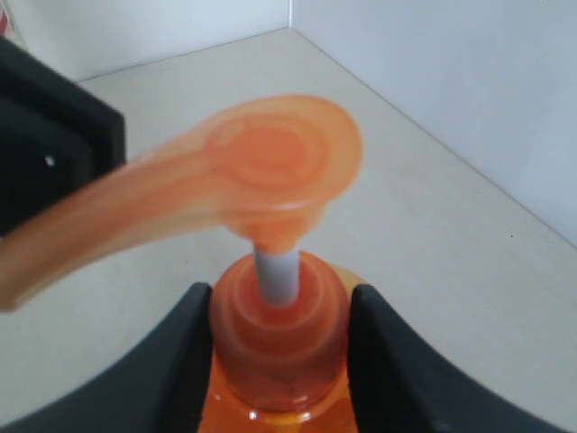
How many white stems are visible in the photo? There is one white stem visible.
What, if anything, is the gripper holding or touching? The gripper appears to be holding the orange-red collar of a pump dispenser.
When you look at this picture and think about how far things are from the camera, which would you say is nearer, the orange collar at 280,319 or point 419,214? orange collar at 280,319
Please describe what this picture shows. The picture shows a close view of an orange pump dispenser with a translucent spout and a white stem, positioned between two dark gripper fingers above a plain pale surface.
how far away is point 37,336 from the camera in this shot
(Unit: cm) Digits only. 36.8
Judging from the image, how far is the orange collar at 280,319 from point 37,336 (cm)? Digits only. 34.4
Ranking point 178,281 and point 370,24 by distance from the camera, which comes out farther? point 370,24
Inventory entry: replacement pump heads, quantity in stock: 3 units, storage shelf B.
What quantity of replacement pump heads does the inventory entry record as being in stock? The entry records 3 units in stock.
